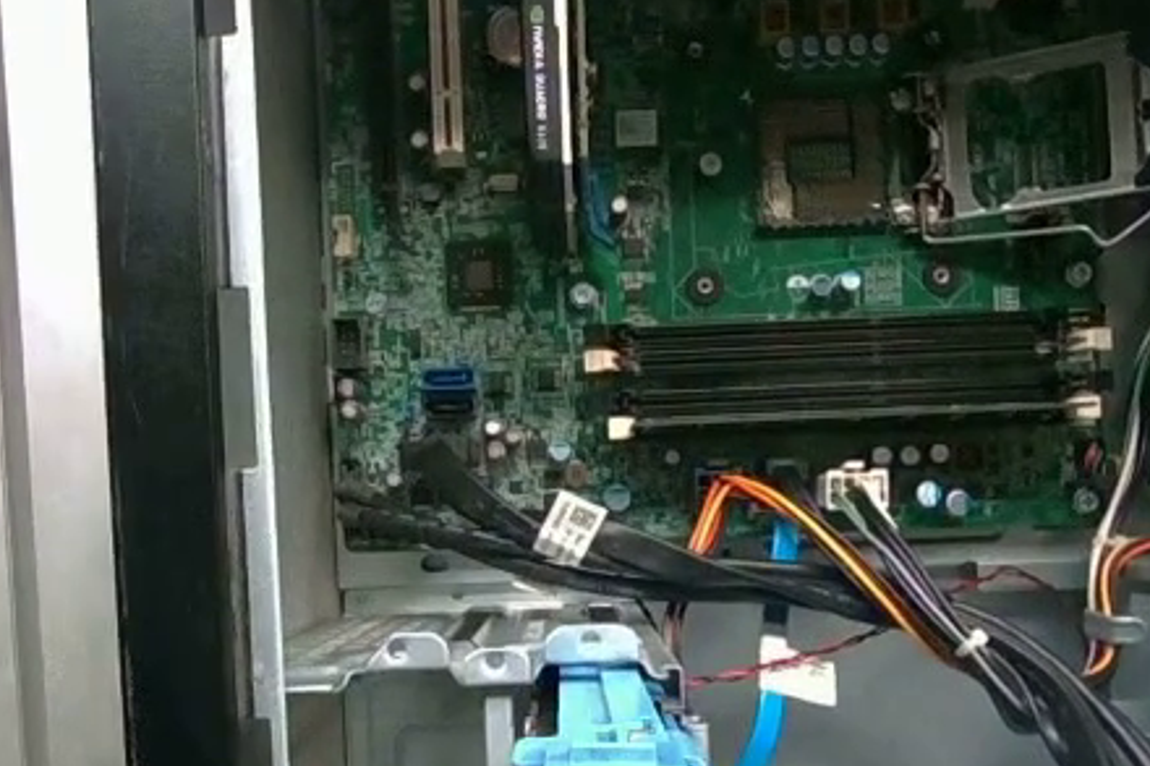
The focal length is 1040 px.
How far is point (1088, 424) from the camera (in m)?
0.32
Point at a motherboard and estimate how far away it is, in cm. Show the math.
Position in the image: (712, 186)
Edges: (328, 218), (1143, 218)
Apparent size = 1143 − 328 = 815 px
True size ≈ 24.6 cm
Depth = focal length × true size / apparent size = 1040 × 24.6 / 815 = 31.4 cm
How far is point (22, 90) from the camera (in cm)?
35.3
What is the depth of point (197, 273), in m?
0.18
